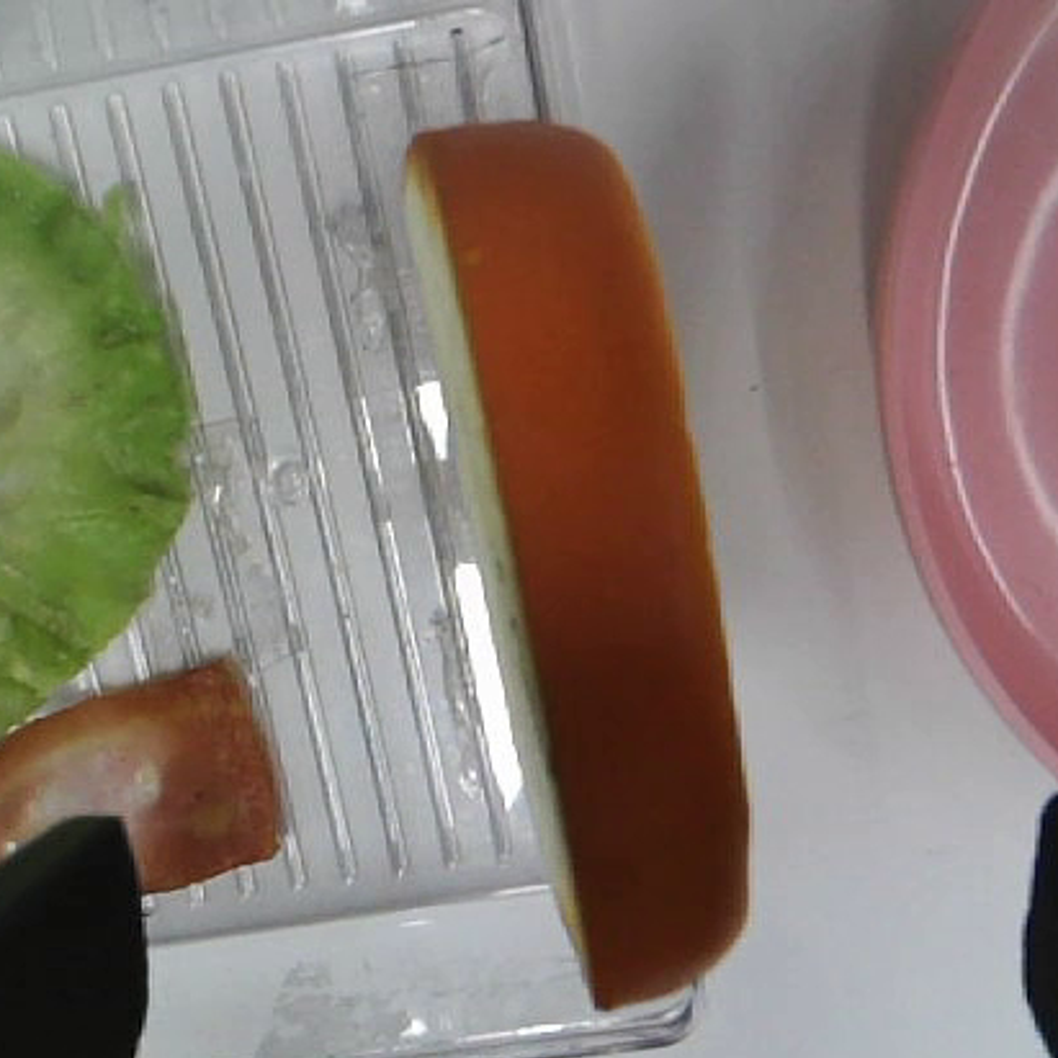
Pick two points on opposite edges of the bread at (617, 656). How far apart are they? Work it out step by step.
True span ≈ 8.9 cm
Edges: (507, 124), (687, 988)
Span in pixels = √((687 - 507)² + (988 - 124)²) = 883 px
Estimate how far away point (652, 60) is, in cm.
23.6
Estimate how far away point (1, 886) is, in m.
0.10
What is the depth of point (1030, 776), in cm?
25.7
